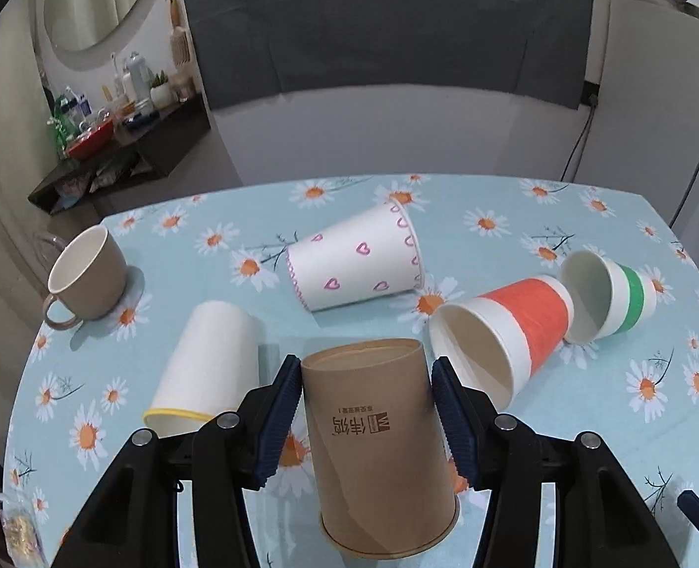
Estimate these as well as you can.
The spot at pixel <476, 454> is at a depth of 6.5 centimetres.
The spot at pixel <471, 490> is at a depth of 14.7 centimetres.
The distance between the camera and the spot at pixel <395, 38> comes out to 59.0 centimetres.
In terms of distance to the camera, between the spot at pixel <406, 110> and the spot at pixel <199, 213> the larger belongs to the spot at pixel <406, 110>.
The camera is separated from the spot at pixel <443, 349> by 20.1 centimetres.
